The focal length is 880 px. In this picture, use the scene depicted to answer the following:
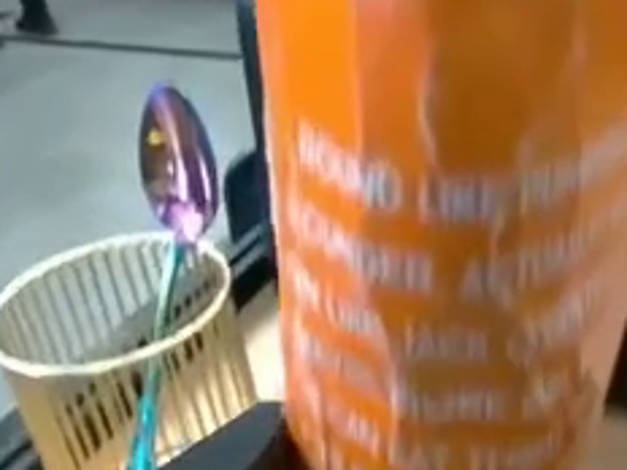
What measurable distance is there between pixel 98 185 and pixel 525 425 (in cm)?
268.2

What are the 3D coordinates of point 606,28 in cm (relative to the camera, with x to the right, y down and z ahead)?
(2.1, -1.5, 6.3)

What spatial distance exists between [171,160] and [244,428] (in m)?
0.22

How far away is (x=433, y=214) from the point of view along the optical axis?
0.07 metres

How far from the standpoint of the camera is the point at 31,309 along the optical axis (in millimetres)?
303

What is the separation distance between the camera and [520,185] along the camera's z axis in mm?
67

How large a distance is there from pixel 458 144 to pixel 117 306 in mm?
267

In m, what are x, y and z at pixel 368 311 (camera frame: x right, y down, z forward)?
(0.005, 0.007, 0.075)

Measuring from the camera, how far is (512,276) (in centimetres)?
7.1

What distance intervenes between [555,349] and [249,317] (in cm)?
37.6

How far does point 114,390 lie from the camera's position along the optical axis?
0.28 metres

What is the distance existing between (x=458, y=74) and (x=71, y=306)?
0.882 feet

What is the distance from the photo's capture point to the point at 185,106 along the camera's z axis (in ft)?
0.98

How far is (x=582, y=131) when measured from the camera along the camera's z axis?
2.62 inches

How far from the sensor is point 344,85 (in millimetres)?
67

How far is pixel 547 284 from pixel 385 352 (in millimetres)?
15

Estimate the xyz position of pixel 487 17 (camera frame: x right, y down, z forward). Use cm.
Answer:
(1.2, -1.5, 6.1)

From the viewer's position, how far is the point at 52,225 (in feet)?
8.14
